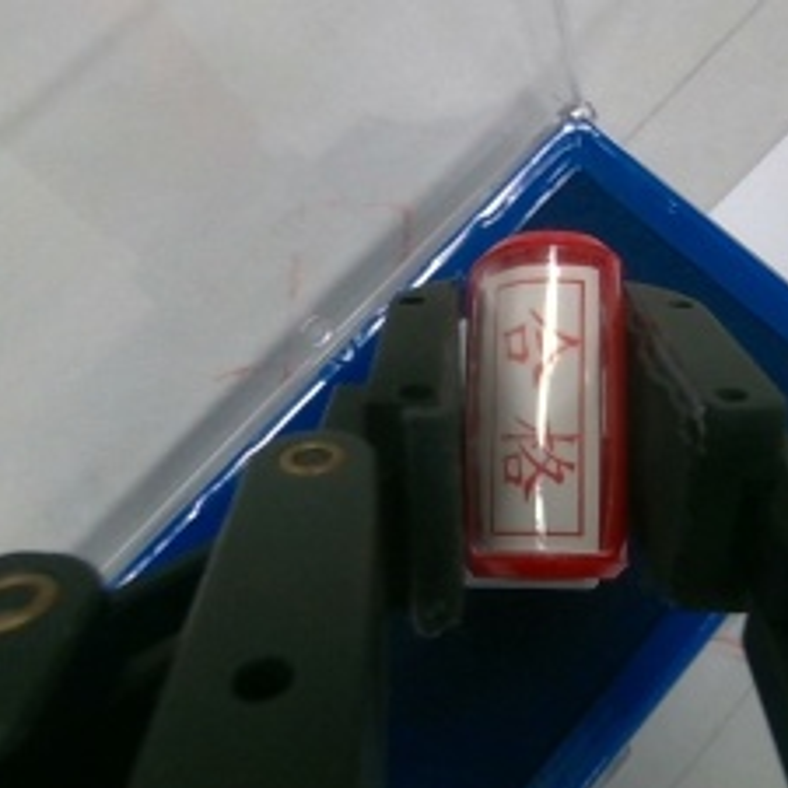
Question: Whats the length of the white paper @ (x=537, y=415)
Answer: 41 millimeters

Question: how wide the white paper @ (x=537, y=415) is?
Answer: 17 millimeters

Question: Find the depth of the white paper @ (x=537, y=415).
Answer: 108 millimeters

